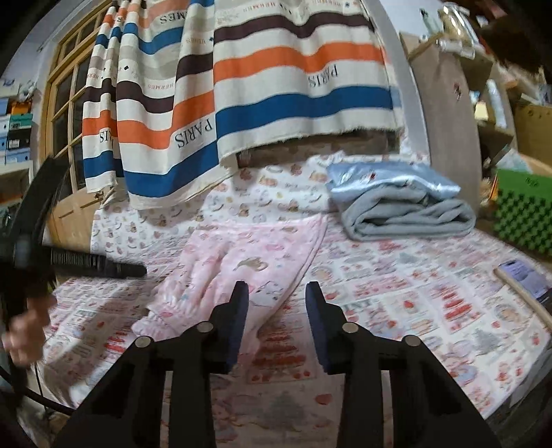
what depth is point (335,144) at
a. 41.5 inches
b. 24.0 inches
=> b. 24.0 inches
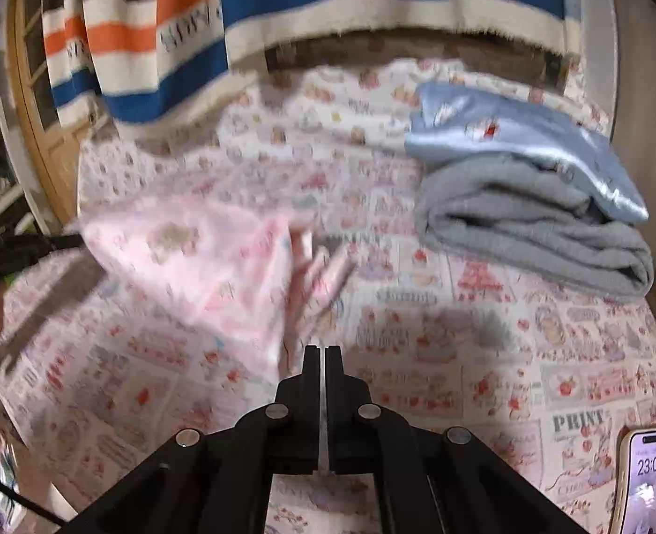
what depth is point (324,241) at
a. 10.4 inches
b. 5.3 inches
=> a. 10.4 inches
